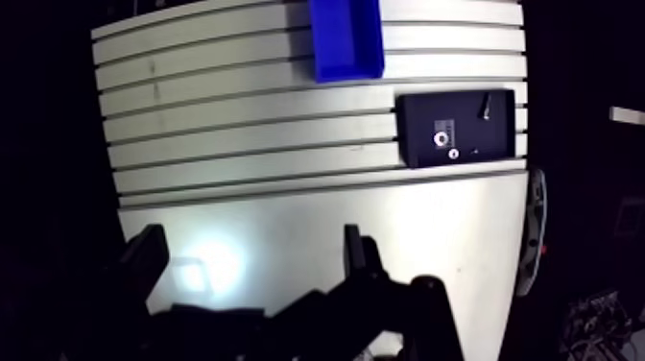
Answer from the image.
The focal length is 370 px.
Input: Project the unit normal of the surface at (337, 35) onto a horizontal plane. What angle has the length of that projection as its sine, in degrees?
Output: 2
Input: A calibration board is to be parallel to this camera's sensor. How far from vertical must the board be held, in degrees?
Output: 76
